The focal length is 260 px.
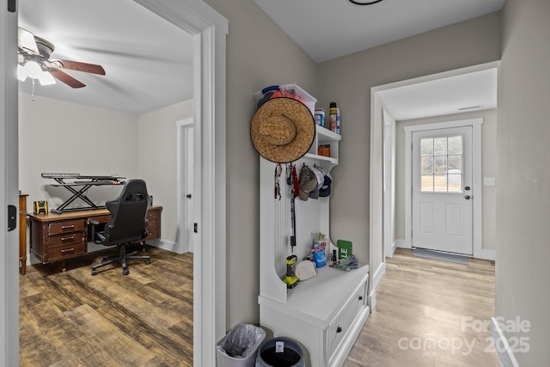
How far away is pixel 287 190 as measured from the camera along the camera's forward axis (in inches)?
74.9

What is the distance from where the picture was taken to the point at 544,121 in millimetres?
1101

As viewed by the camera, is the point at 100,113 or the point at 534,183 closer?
the point at 534,183

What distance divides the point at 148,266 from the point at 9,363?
9.14ft

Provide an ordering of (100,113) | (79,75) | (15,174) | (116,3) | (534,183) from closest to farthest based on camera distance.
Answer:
(15,174) → (534,183) → (116,3) → (79,75) → (100,113)

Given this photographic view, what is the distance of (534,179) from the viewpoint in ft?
3.95

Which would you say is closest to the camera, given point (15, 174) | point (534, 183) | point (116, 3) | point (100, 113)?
point (15, 174)

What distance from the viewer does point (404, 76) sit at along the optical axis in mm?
2088

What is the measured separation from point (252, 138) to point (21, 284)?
3.10 metres

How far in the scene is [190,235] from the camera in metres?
3.97

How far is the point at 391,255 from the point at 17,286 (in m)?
4.10

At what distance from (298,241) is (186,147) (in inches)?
102

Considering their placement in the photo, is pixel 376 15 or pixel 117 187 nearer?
pixel 376 15

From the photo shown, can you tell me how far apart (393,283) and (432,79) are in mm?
2127

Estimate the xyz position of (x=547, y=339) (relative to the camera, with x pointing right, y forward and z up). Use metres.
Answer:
(1.12, 1.06, -0.64)

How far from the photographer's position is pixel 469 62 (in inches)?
72.6

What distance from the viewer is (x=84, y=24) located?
185cm

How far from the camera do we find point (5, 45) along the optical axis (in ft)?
2.54

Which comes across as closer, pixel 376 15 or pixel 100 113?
pixel 376 15

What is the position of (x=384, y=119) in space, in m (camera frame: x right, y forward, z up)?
(1.42, 3.35, 0.83)

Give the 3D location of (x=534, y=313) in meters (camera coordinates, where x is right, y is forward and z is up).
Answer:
(1.20, 1.19, -0.60)

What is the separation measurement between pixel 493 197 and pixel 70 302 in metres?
5.27

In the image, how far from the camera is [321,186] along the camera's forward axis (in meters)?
2.23
